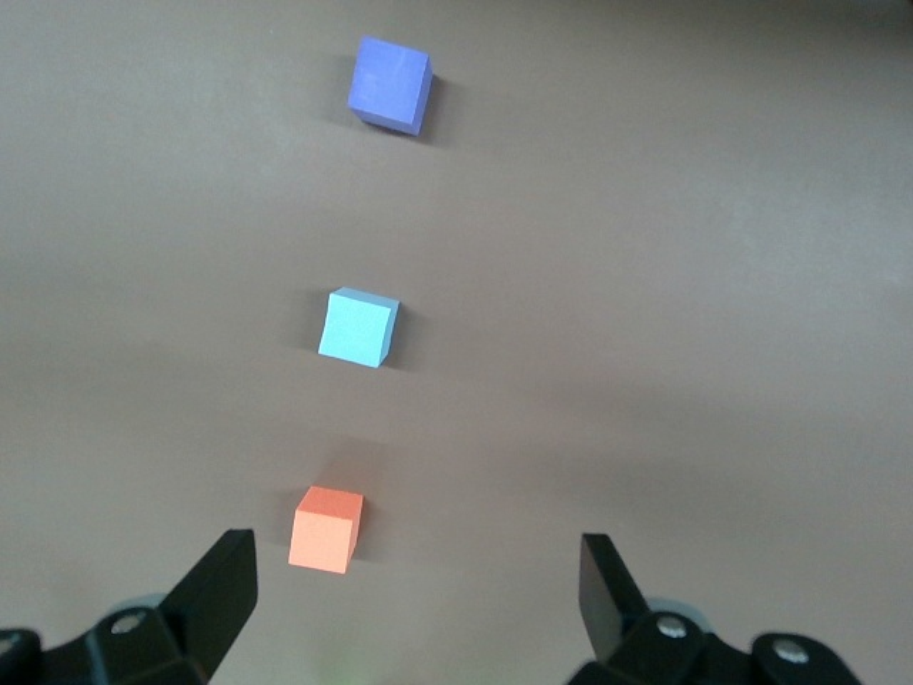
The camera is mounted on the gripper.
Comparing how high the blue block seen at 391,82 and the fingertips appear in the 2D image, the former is higher.
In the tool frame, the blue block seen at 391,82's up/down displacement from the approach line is 25.1 cm up.
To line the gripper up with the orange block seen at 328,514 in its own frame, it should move 12.2 cm left and 16.4 cm down.
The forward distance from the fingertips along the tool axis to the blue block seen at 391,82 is 34.8 cm.
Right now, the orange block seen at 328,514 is 44.4 cm from the gripper tips.
